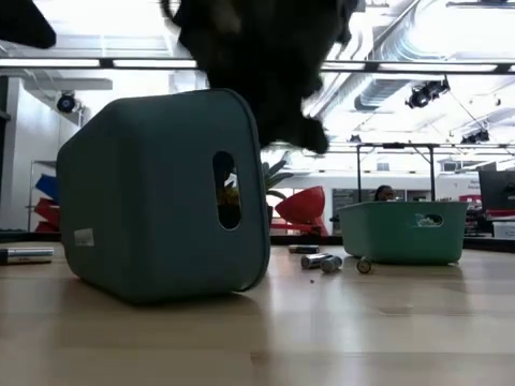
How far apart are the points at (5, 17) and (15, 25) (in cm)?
0.6
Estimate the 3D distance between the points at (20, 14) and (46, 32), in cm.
1.6
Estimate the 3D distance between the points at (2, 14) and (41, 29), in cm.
2.1
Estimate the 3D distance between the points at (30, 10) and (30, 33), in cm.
1.5
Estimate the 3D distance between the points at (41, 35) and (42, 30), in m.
0.004
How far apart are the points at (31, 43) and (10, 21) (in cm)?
1.6
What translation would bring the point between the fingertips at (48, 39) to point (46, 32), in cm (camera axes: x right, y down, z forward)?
0.1, -0.2, -0.4
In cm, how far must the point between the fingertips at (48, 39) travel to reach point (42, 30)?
0.7
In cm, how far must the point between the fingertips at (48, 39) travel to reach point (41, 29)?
0.7
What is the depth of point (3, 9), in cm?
21.3
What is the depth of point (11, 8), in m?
0.216
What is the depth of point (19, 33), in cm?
22.4
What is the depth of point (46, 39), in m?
0.226
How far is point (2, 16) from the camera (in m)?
0.215
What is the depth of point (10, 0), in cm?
21.6
